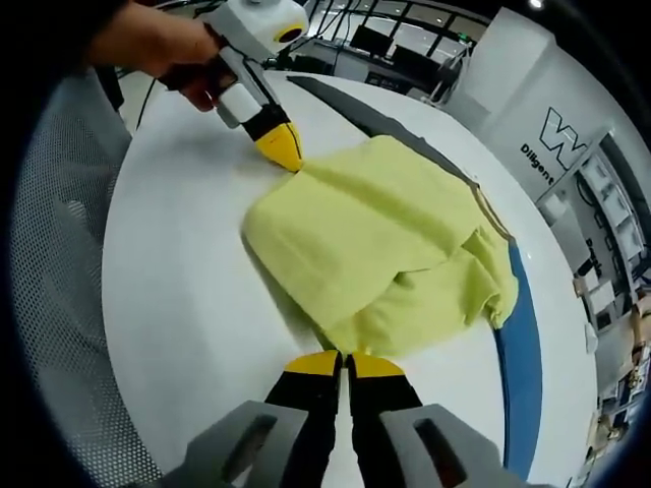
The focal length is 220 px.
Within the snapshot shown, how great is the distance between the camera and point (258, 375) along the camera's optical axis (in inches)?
3.94

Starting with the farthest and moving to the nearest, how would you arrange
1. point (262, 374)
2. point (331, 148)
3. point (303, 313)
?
point (331, 148) → point (303, 313) → point (262, 374)

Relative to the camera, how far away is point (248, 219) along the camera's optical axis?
146 millimetres

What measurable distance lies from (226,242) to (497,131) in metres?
2.78

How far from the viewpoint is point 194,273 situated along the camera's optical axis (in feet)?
0.38

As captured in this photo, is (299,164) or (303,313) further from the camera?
(299,164)

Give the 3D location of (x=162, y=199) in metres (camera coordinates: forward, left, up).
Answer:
(0.130, 0.147, 0.046)

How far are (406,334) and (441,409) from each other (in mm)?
85

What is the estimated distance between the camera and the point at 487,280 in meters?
0.17

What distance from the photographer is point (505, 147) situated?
1649 mm

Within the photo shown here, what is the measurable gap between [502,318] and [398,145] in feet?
0.83

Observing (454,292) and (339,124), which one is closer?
(454,292)

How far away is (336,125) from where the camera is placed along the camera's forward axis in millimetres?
274

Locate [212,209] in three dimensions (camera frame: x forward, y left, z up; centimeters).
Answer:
(14.3, 9.7, 3.5)

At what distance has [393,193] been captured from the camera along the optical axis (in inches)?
7.06

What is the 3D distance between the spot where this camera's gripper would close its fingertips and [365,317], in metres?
0.02

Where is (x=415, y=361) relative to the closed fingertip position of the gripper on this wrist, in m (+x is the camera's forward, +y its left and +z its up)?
(0.005, -0.043, -0.020)

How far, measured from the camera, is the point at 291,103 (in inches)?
11.10

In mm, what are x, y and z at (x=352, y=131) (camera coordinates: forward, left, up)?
(278, -20, 181)

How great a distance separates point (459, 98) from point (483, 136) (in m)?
0.54

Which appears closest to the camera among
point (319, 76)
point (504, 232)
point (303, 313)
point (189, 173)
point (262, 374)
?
point (262, 374)

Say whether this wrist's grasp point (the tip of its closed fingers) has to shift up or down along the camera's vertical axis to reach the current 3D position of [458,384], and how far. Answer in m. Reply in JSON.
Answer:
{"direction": "down", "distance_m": 0.050}

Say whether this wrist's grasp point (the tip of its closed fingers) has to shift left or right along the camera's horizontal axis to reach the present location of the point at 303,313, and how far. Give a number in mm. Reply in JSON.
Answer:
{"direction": "left", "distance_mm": 33}

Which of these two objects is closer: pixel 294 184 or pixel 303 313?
pixel 303 313

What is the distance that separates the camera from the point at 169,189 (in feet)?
0.45

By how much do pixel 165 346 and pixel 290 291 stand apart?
88 mm

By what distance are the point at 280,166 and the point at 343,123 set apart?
163 mm
